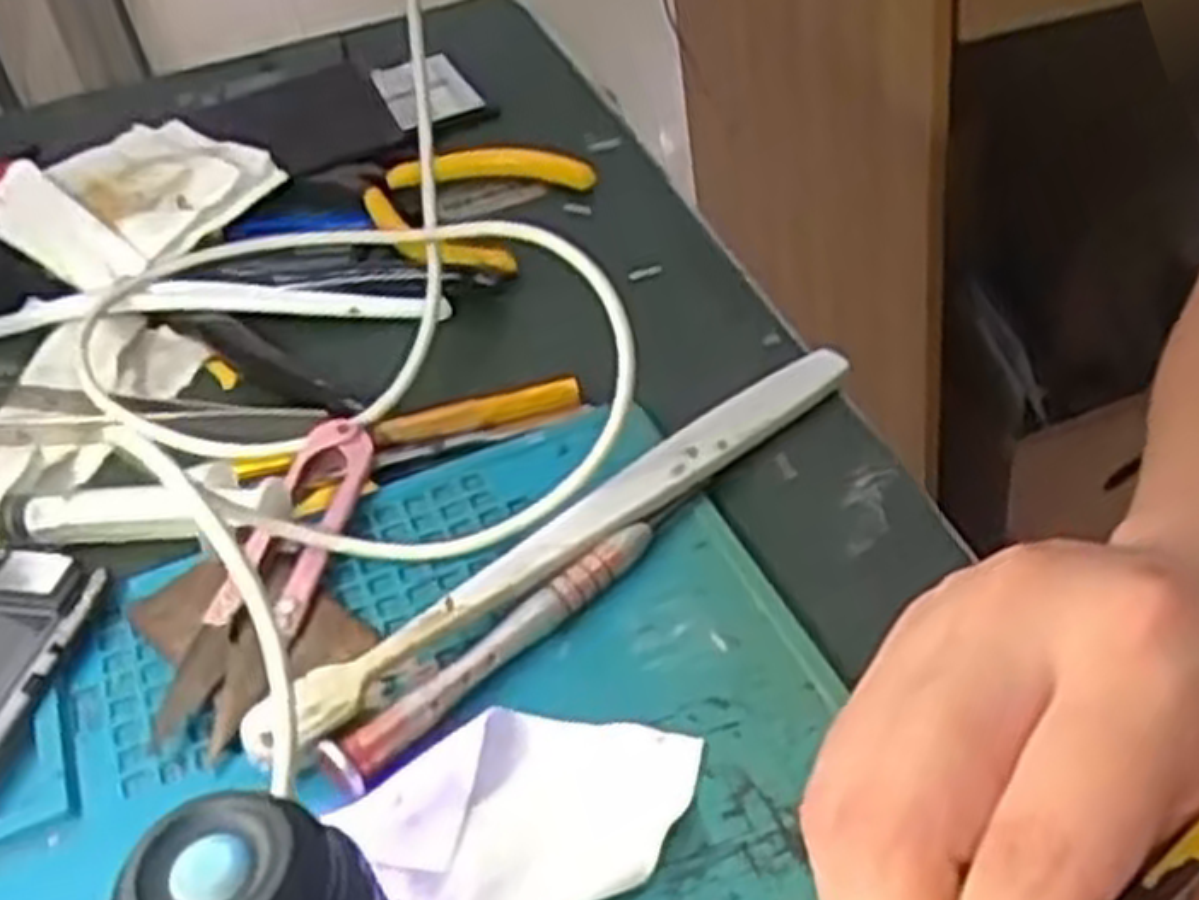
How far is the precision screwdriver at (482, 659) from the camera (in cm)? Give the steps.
Edge pixels: (326, 771), (653, 536)
Physical size across the view ≈ 9.0 cm
Size in pixels = sqrt((653 - 326)^2 + (771 - 536)^2) = 403 px
Focal length ≈ 1330 px
Distance = focal length * physical size / size in pixels = 1330 * 9.0 / 403 = 29.7 cm
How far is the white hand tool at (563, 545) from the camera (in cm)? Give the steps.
Edge pixels: (245, 752), (846, 361)
Physical size across the view ≈ 17.6 cm
Size in pixels = sqrt((846 - 245)^2 + (752 - 361)^2) = 717 px
Distance = focal length * physical size / size in pixels = 1330 * 17.6 / 717 = 32.6 cm
